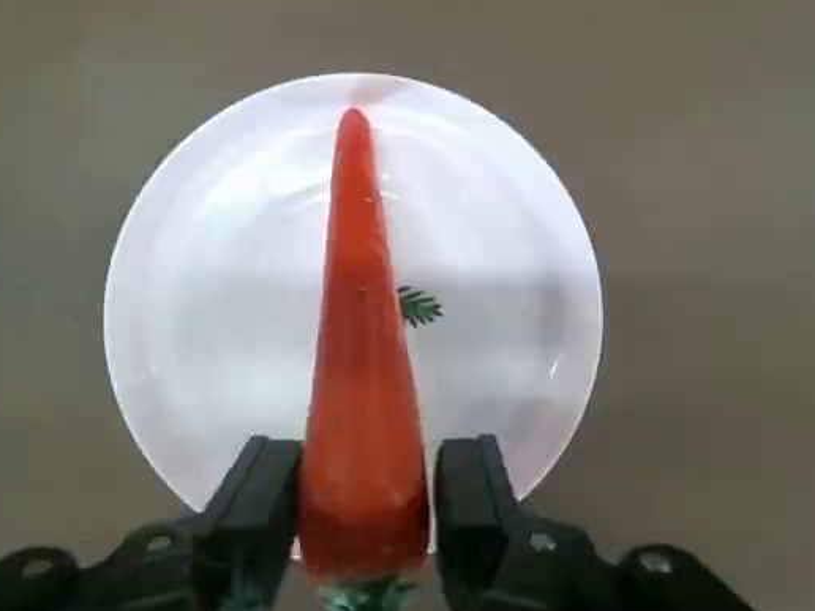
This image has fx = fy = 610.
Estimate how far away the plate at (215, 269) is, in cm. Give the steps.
True size: about 18.3 cm
Edges: (104, 298), (597, 279)
Apparent size = sqrt((597 - 104)^2 + (298 - 279)^2) = 493 px
Distance = focal length * true size / apparent size = 610 * 18.3 / 493 = 22.6 cm
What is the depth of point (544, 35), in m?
0.245
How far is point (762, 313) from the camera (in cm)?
26.1
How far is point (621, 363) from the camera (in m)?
0.257
